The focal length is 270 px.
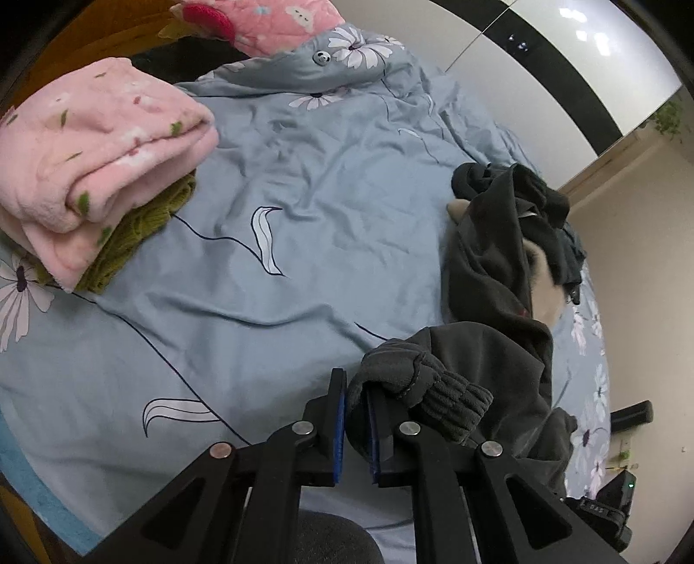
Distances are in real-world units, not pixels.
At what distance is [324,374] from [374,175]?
30.2 centimetres

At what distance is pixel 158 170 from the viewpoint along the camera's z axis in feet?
0.510

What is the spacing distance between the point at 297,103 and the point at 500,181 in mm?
365

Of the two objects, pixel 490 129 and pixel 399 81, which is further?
pixel 490 129

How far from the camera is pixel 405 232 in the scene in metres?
0.360

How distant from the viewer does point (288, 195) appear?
29.1 centimetres

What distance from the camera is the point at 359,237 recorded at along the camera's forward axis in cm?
32.7

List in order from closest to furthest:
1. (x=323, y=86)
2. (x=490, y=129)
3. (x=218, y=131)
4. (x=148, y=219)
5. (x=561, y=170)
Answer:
(x=148, y=219) < (x=218, y=131) < (x=323, y=86) < (x=490, y=129) < (x=561, y=170)

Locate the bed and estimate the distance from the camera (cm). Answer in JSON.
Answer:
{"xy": [304, 243], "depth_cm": 29.0}

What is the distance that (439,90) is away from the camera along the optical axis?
1.733ft

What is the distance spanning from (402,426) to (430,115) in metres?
0.679

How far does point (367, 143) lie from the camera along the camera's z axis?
1.285 feet

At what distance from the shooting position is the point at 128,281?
0.191 metres

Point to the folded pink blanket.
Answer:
[100, 152]

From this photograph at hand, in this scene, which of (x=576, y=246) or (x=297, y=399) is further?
(x=576, y=246)

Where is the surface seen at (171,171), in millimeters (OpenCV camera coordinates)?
(-156, -115, 172)

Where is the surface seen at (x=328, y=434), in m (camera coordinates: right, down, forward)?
(-0.007, 0.039, 0.073)

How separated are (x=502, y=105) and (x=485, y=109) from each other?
0.649m

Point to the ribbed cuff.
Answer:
(451, 408)

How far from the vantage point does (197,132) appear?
159 millimetres
